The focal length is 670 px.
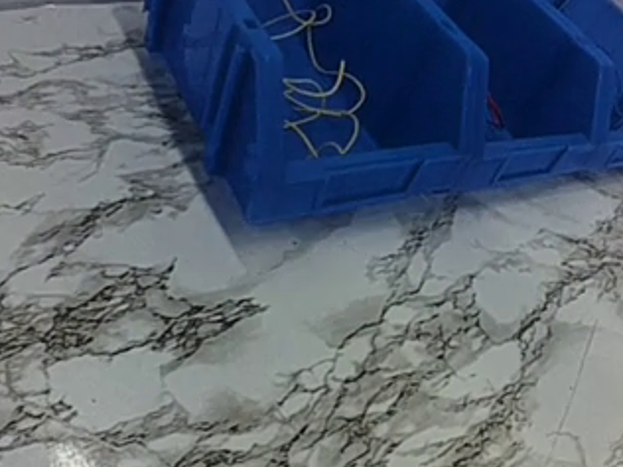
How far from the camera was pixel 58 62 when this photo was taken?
456 mm

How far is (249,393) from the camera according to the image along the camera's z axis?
329 mm

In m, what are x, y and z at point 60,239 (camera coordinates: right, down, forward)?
(-0.141, 0.003, 0.356)

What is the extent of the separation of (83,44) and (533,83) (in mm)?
369

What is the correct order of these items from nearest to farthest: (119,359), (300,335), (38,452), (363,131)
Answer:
(38,452), (119,359), (300,335), (363,131)

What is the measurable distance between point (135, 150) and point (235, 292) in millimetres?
124

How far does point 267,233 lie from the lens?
0.406m

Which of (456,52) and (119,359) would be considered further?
(456,52)

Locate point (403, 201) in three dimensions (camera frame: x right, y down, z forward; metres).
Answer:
(0.065, -0.022, 0.465)

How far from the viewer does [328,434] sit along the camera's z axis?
325 millimetres

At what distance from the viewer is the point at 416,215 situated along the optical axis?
1.508ft

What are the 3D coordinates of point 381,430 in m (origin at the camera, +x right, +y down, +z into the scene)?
(0.035, 0.103, 0.335)

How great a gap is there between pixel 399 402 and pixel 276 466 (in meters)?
0.080

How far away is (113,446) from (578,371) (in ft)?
0.953

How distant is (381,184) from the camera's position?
40.9 cm

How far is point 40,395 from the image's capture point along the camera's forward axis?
0.962 feet

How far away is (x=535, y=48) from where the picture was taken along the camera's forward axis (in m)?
0.529

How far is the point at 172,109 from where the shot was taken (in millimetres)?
458

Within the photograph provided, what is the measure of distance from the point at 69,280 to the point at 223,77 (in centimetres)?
14.1

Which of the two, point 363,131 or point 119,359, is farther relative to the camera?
point 363,131

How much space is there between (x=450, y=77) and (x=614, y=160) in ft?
0.755

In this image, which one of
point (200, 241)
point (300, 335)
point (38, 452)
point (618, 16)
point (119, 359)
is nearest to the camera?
point (38, 452)

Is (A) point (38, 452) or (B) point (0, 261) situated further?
(B) point (0, 261)
